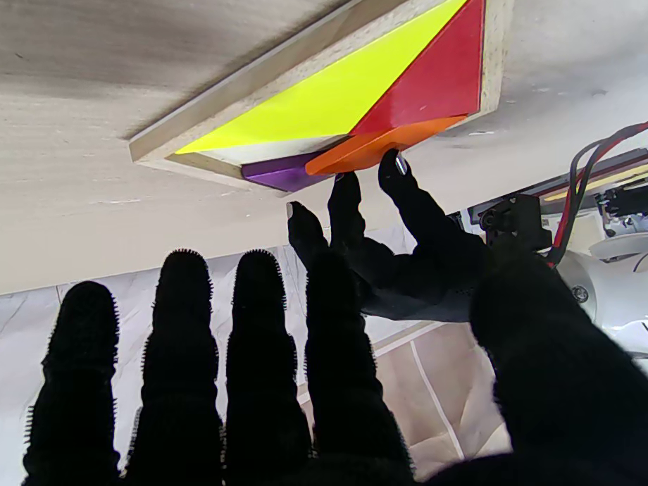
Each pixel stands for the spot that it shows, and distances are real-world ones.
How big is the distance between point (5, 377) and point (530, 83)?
611 mm

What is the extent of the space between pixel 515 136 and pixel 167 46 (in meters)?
0.366

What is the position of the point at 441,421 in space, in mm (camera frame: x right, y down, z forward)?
(279, 434, 983)

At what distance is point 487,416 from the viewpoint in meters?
1.123

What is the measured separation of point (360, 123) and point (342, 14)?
84 mm

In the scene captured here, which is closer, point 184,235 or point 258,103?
point 258,103

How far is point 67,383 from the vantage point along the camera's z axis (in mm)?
85

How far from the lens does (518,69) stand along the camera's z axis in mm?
244

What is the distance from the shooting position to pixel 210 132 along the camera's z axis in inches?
6.68

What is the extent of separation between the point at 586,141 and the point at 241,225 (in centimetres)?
45.3

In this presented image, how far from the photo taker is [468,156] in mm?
430

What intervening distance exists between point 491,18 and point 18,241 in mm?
313

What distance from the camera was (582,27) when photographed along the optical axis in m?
0.216

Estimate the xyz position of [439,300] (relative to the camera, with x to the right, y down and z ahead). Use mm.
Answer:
(73, 37, 263)

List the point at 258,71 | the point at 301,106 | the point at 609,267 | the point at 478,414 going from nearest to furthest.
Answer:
the point at 258,71 < the point at 301,106 < the point at 609,267 < the point at 478,414

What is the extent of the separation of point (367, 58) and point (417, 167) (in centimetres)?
26.5

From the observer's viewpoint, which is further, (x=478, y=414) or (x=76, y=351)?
(x=478, y=414)

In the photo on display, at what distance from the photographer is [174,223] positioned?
13.18 inches

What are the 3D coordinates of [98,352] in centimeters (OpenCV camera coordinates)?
(-5.8, 2.8, 9.1)

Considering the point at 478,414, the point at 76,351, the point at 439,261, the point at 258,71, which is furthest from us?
the point at 478,414

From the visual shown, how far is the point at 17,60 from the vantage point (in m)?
0.105

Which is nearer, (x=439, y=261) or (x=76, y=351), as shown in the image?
(x=76, y=351)

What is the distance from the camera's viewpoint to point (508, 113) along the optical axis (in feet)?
1.055
